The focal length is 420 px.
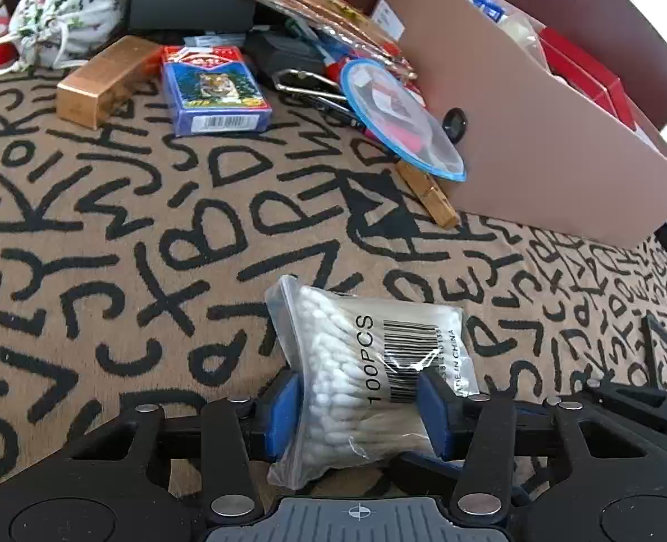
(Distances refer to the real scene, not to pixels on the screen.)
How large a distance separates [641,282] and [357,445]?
38.9 cm

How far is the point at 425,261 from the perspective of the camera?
237mm

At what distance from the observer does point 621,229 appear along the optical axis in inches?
13.59

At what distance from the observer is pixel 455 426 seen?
97 millimetres

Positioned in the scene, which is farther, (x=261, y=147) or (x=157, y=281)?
(x=261, y=147)

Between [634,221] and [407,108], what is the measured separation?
27.6cm

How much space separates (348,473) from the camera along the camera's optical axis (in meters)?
0.139

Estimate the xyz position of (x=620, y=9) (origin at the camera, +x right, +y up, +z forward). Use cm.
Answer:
(40.2, 38.2, 40.6)

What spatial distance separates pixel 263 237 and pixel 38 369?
122mm

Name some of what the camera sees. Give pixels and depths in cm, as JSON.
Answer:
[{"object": "tan cloth", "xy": [58, 261], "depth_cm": 15.3}]

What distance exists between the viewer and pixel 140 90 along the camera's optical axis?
239mm

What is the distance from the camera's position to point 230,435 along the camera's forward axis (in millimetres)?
83

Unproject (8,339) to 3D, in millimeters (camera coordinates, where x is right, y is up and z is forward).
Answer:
(-127, -25, 125)

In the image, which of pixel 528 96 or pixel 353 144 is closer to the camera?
pixel 528 96

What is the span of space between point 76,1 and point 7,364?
9.07 inches

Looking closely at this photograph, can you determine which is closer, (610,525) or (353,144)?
(610,525)

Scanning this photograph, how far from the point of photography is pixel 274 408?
105 mm

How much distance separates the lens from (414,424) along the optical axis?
5.58 inches
